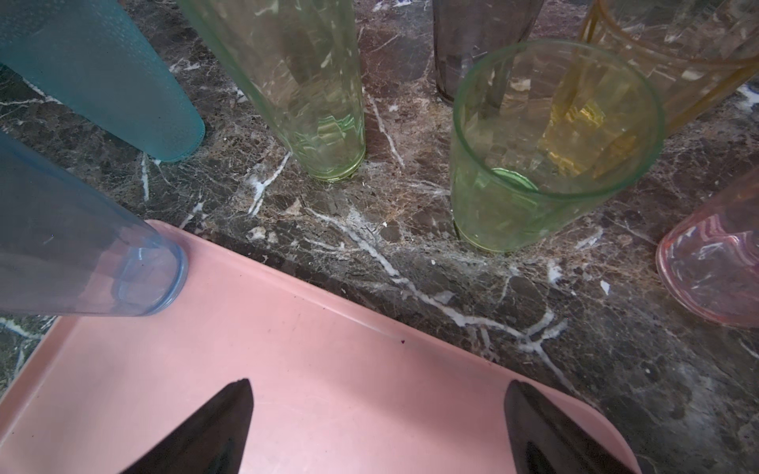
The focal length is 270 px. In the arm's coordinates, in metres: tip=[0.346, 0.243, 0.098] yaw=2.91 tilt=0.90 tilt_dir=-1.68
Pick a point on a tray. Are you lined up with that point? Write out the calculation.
Tray: pixel (375, 399)
Spot straight below the gripper: (392, 386)
Gap right in the picture ≈ -0.011 m
Gap up in the picture ≈ -0.007 m
Picture right, in the arm's axes = (cos(yaw), sin(yaw)) = (cos(2.91), sin(2.91)) = (-0.973, 0.230)
Picture up, in the arm's axes = (-sin(yaw), cos(yaw)) = (-0.230, -0.973)
Move = gap right × picture right + gap up × picture up = -0.011 × (-0.973, 0.230) + (-0.007) × (-0.230, -0.973) = (0.012, 0.004) m
Target = tip + move = (0.346, 0.243) + (0.012, 0.004) = (0.358, 0.247) m
Length of the move = √(0.012² + 0.004²) = 0.013 m
Lined up (within 0.02 m)? 0.013 < 0.02, so yes
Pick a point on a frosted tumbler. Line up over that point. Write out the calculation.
Frosted tumbler: pixel (75, 45)
Spot straight below the gripper: (392, 386)
Gap right in the picture ≈ -0.183 m
Gap up in the picture ≈ 0.183 m
Picture right, in the arm's axes = (cos(yaw), sin(yaw)) = (cos(2.91), sin(2.91)) = (-0.973, 0.230)
Picture up, in the arm's axes = (-sin(yaw), cos(yaw)) = (-0.230, -0.973)
Move = gap right × picture right + gap up × picture up = -0.183 × (-0.973, 0.230) + 0.183 × (-0.230, -0.973) = (0.136, -0.220) m
Target = tip + move = (0.346, 0.243) + (0.136, -0.220) = (0.482, 0.023) m
Length of the move = √(0.136² + (-0.220)²) = 0.259 m
Lined up to begin with (within 0.02 m)? 0.259 ≥ 0.02, so no
